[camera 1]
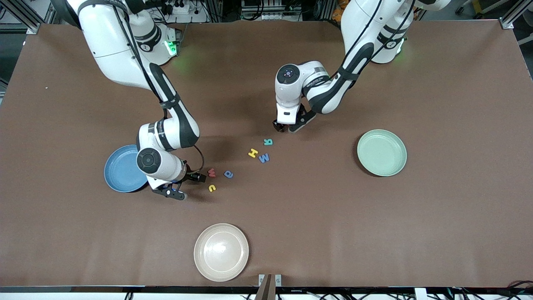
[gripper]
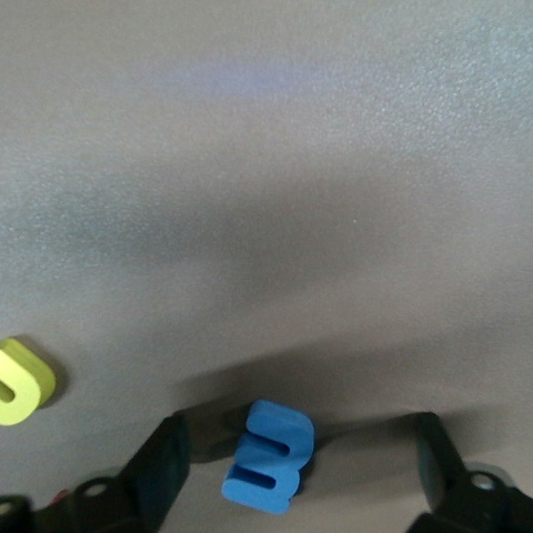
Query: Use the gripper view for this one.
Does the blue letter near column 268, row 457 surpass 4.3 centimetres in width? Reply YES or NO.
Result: NO
